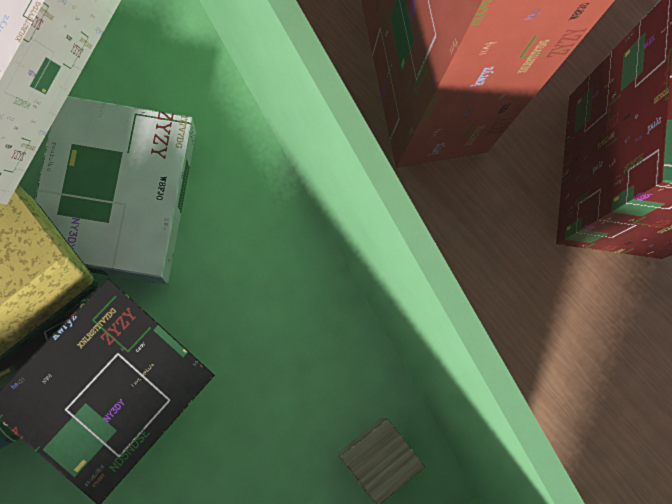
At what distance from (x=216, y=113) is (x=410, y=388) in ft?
0.623

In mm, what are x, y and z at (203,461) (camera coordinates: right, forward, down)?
(-71, 515, 112)

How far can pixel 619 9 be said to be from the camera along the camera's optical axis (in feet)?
1.894

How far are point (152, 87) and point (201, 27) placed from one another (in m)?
0.046

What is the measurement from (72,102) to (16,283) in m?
0.119

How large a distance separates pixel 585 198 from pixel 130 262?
0.791ft

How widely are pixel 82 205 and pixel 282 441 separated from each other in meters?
0.165

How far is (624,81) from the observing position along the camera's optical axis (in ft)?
1.533

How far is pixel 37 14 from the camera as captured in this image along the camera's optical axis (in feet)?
1.179

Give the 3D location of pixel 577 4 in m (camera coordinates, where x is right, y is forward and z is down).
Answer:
(0.088, 0.347, -0.090)

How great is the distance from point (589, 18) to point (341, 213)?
0.522 ft

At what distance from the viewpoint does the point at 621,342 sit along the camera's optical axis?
54.4cm

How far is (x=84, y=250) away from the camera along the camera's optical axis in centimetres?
49.9

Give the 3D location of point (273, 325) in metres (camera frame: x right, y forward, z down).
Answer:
(-0.035, 0.529, 0.041)

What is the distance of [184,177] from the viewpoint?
524 mm

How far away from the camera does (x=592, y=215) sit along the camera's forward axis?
19.25 inches

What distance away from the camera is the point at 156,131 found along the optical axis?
512 mm

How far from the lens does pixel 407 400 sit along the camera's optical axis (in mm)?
527
